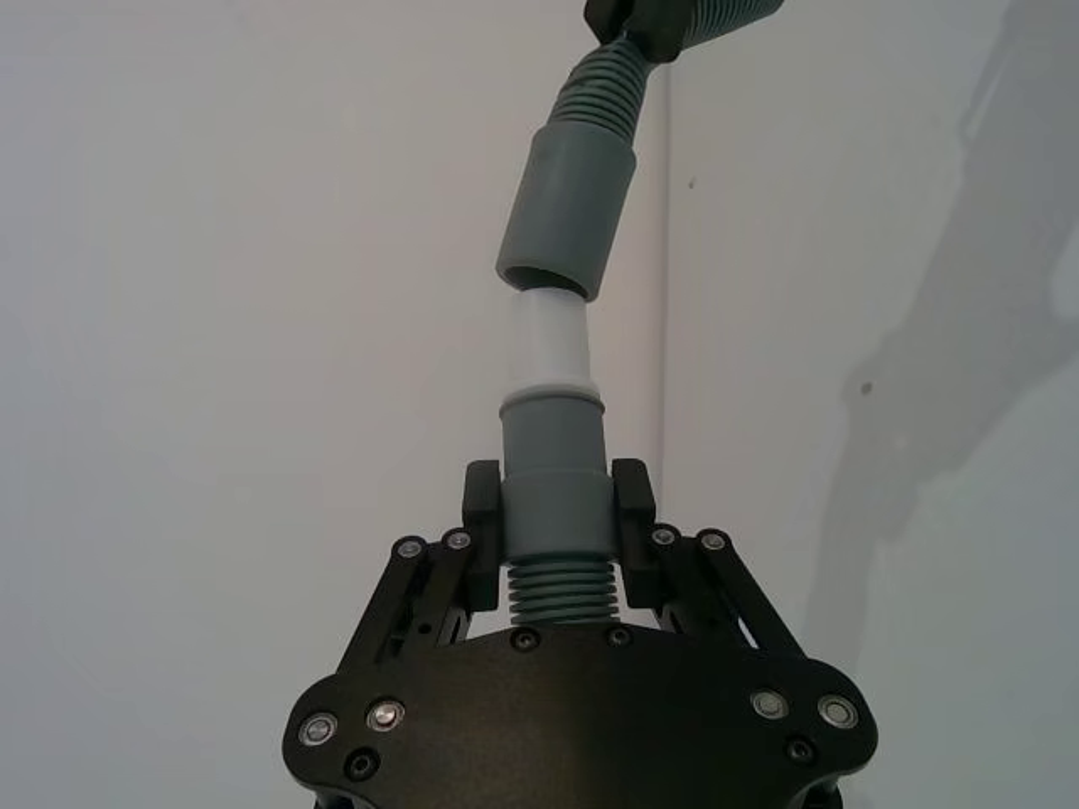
What's the collar's width? Roughly is fine. Reply in plain English.
Just about 0.03 m.

Give me the longest visible dimension of the collar. Roughly is fine. Reply in plain English.
0.07 m.

